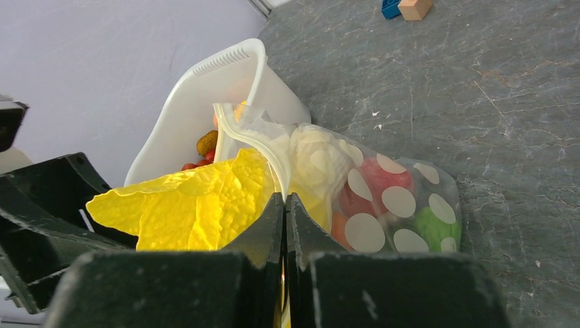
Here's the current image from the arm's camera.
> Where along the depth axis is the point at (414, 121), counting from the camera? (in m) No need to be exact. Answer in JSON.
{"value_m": 0.36}
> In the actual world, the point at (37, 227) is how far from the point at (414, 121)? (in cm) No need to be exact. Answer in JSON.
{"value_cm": 37}
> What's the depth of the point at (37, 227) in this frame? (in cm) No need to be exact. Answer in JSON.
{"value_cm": 19}
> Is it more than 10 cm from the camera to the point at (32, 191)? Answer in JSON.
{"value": true}
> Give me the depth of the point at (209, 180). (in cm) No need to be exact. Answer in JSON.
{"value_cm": 18}
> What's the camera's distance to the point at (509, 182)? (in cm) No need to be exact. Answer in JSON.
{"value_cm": 26}
